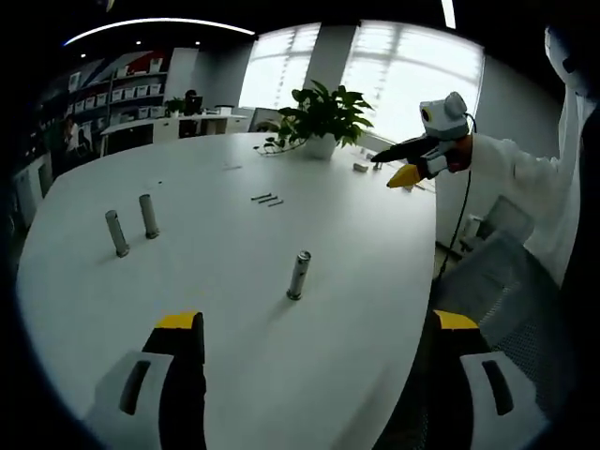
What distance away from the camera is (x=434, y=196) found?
888mm

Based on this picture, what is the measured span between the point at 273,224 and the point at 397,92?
8.199 ft

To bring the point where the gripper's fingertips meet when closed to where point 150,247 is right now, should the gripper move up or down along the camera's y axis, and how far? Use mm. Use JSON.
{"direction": "up", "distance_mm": 32}

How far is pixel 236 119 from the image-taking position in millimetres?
2656

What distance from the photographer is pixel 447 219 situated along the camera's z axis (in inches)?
77.23

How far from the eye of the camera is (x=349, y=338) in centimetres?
18.8

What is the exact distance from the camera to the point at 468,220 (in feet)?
4.455

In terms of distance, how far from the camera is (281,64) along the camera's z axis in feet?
8.526

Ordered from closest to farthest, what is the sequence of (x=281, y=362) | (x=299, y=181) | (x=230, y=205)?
(x=281, y=362), (x=230, y=205), (x=299, y=181)

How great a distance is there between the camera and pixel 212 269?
0.222 meters

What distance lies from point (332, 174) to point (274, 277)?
51.9 cm

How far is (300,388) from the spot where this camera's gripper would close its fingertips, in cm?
8.5

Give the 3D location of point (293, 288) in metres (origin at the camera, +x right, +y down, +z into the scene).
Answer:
(-0.021, 0.066, 0.212)

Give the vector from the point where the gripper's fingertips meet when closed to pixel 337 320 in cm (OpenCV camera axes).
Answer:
(2.4, 4.5, 9.1)

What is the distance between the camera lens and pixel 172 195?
337 millimetres

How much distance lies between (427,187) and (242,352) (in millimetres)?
1209

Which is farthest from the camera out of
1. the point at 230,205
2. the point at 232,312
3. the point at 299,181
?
the point at 299,181

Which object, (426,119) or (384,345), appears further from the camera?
(426,119)

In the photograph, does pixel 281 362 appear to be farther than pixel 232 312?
No

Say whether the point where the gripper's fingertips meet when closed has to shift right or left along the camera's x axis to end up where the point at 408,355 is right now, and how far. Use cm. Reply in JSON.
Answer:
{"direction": "right", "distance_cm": 10.6}

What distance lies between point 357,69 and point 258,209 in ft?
8.935

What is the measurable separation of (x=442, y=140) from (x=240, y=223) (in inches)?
14.07

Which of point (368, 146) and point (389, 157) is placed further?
point (368, 146)

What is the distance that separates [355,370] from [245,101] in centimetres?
443.1

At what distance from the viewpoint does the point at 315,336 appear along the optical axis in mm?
184

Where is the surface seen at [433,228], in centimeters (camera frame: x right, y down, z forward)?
(35.6, -0.1, 51.0)

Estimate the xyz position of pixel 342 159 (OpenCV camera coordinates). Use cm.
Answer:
(15.2, -35.4, 97.2)
